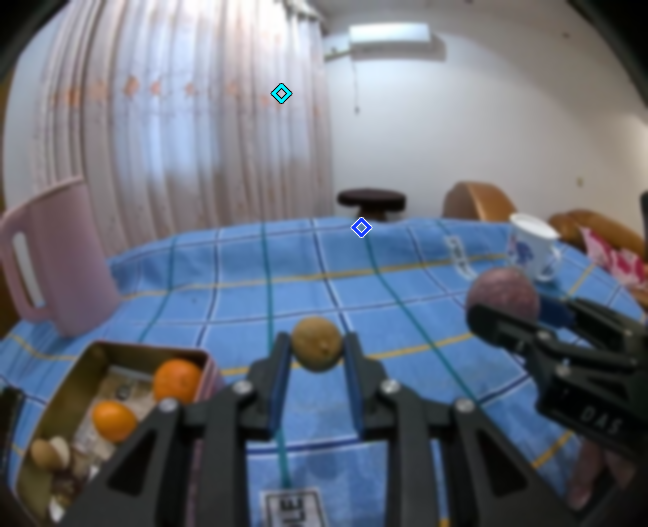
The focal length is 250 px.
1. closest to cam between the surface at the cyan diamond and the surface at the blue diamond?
the surface at the blue diamond
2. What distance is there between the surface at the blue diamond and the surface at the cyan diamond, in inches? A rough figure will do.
around 68 in
